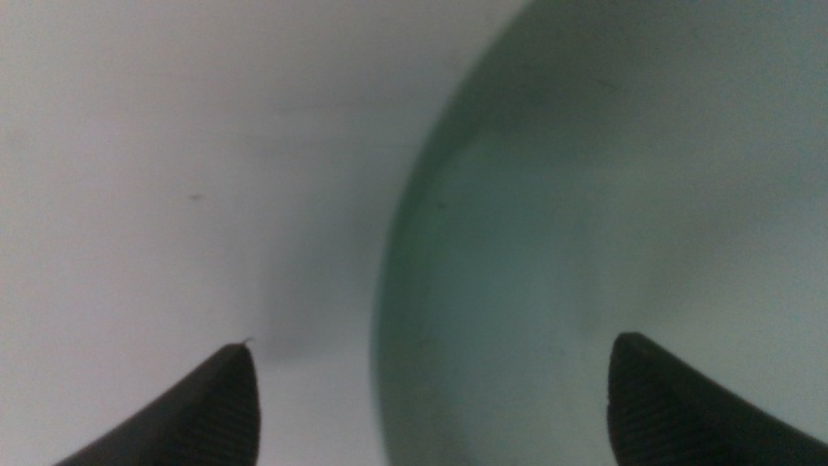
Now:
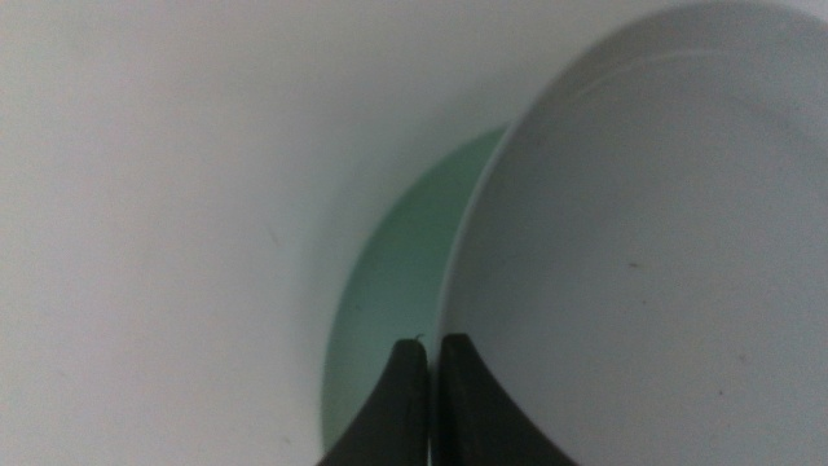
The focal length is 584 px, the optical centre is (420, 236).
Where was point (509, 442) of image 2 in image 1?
on the gripper
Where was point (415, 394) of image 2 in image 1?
on the gripper
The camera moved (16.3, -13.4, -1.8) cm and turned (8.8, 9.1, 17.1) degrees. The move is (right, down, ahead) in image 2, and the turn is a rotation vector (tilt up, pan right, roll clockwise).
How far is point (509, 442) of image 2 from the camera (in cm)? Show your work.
Same point in image 1: it moves with the camera, so can't triangulate
Depth ≈ 7.8 cm
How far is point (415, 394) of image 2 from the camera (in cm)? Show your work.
Same point in image 1: it moves with the camera, so can't triangulate
Depth ≈ 9.2 cm
